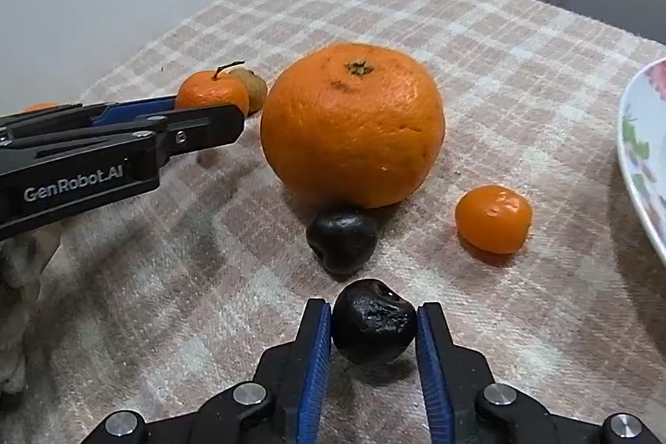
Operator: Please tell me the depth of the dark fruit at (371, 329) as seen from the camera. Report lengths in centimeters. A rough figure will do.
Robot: 12 cm
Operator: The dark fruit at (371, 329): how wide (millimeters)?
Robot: 25 mm
